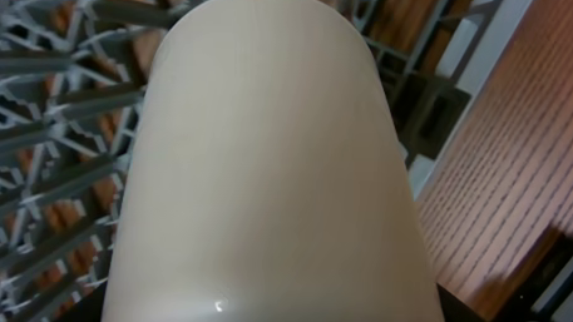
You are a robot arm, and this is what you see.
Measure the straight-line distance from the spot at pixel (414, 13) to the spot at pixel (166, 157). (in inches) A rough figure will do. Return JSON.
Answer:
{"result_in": 7}
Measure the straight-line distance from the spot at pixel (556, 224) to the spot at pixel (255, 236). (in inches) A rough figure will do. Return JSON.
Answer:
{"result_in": 10}
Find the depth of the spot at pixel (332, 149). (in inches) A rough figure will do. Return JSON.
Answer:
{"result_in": 3}
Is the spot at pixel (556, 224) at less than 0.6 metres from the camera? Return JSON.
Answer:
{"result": true}
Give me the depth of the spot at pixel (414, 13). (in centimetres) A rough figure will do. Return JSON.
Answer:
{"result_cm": 22}
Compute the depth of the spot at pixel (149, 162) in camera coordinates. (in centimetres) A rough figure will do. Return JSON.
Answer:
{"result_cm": 8}
